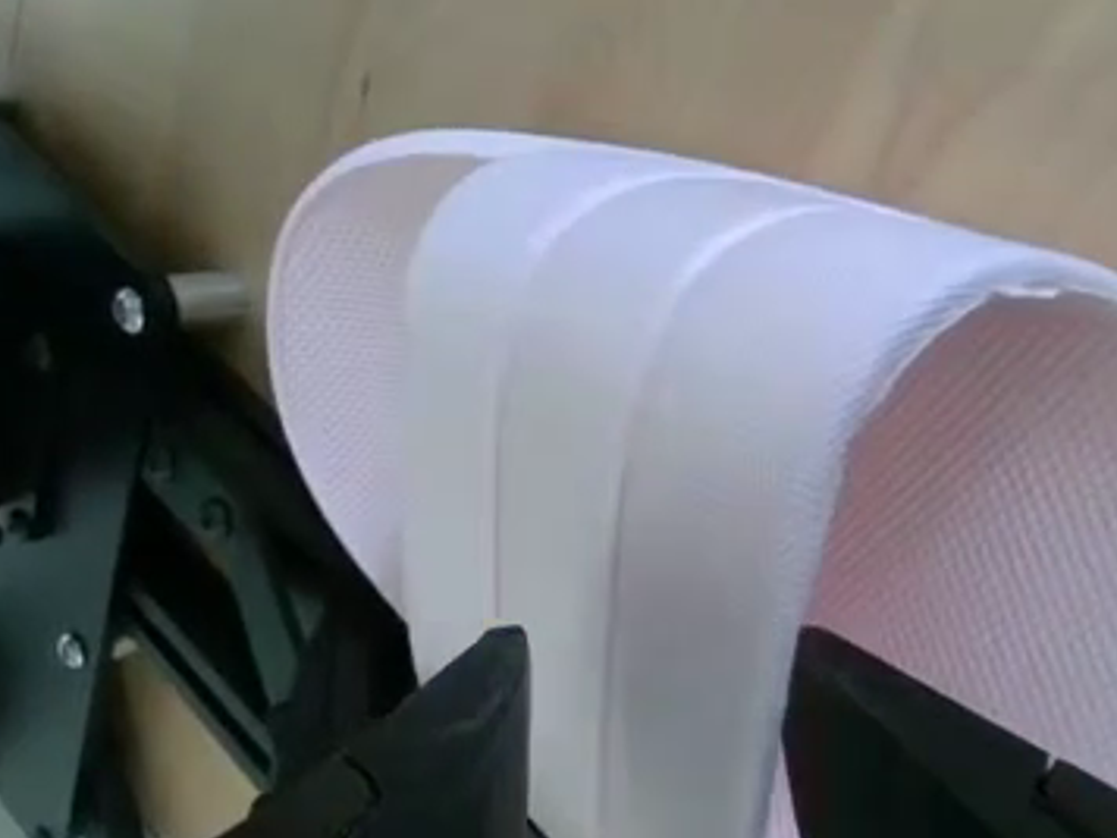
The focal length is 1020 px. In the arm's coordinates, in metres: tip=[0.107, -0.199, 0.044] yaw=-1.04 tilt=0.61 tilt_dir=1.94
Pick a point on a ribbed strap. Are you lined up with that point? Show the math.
Ribbed strap: pixel (657, 544)
Going straight down, the gripper lands at: (630, 668)
Offset right in the image ≈ 0.003 m
Offset up in the image ≈ 0.015 m
Image right, in the arm's axes = (cos(yaw), sin(yaw)) = (cos(-1.04), sin(-1.04)) = (0.506, -0.862)
Image up, in the arm's axes = (-sin(yaw), cos(yaw)) = (0.862, 0.506)
Move = offset right × image right + offset up × image up = 0.003 × (0.506, -0.862) + 0.015 × (0.862, 0.506) = (0.014, 0.005) m
Goal = tip + move = (0.107, -0.199) + (0.014, 0.005) = (0.121, -0.194) m
Length of the move = √(0.014² + 0.005²) = 0.015 m
Lined up (within 0.02 m)? 0.015 < 0.02, so yes
